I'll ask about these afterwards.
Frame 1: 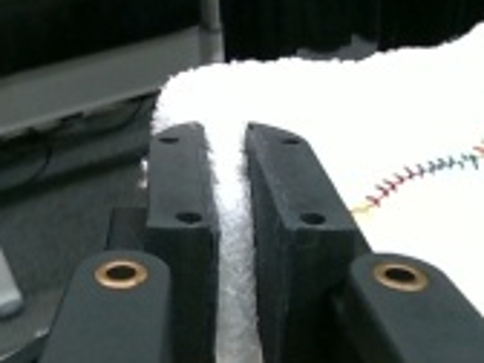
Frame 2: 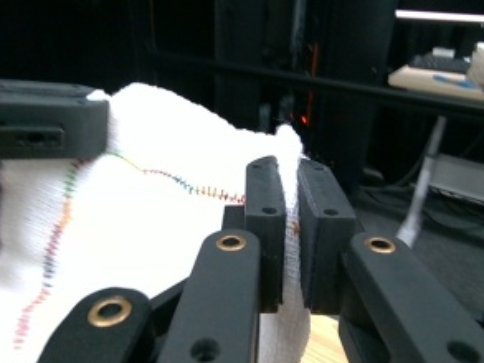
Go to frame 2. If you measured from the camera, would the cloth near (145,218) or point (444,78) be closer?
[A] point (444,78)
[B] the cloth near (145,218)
B
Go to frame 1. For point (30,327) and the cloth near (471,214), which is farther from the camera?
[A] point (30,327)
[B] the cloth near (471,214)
A
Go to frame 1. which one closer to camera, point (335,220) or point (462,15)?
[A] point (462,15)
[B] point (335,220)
B
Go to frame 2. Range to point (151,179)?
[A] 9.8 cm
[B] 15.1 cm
B
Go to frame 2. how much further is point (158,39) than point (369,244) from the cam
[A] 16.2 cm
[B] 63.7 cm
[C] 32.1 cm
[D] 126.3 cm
D
